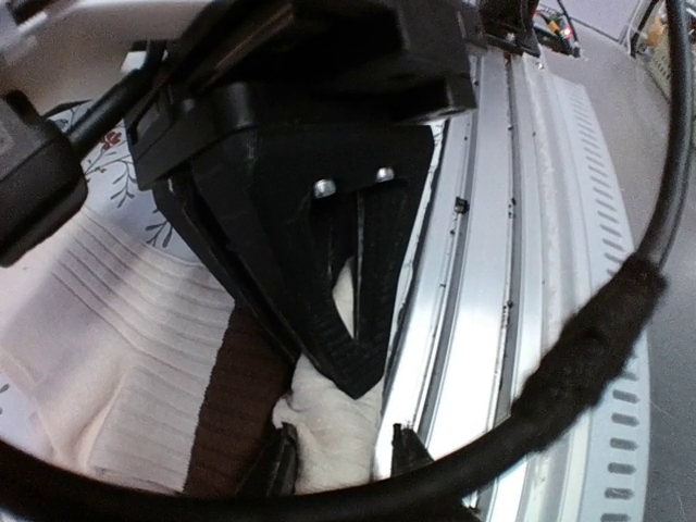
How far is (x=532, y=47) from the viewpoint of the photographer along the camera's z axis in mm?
315

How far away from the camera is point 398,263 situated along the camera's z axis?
0.107 m

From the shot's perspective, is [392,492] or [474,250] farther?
[474,250]

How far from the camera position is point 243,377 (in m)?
0.109

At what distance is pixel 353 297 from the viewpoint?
0.354 feet

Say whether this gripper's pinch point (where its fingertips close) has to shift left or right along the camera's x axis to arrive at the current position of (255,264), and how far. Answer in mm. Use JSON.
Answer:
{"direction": "left", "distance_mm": 20}

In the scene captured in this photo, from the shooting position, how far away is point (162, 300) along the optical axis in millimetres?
134

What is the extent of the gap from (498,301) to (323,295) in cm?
9.6

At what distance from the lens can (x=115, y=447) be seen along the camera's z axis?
0.311 feet

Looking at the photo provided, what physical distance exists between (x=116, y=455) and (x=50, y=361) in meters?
0.051

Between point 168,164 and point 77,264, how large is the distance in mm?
101

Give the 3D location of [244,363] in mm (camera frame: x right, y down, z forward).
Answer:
(-32, 34, 112)

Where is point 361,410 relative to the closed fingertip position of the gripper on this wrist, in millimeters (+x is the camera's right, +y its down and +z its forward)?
(4, -8, 6)

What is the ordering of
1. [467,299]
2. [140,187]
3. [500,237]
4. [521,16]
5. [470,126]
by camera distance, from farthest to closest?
[521,16] > [470,126] > [500,237] > [467,299] > [140,187]

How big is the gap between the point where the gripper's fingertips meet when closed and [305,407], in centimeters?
1.5

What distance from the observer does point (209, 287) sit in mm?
139

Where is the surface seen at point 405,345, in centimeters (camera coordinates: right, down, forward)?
(2.3, 3.4, 13.5)

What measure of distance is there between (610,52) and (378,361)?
1.903ft

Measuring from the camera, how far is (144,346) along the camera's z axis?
0.122 meters

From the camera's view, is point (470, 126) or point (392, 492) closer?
point (392, 492)

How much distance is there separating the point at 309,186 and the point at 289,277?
0.020 meters

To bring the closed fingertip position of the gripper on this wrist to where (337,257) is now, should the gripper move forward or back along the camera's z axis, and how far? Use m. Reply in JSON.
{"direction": "forward", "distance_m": 0.021}

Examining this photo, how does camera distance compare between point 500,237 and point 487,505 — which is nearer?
point 487,505

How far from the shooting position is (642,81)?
35.7 cm

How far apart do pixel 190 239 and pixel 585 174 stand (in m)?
0.234

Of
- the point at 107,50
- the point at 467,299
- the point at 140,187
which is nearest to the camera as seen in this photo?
the point at 107,50

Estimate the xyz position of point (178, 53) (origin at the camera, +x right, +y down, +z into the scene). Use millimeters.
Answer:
(-34, -42, 64)
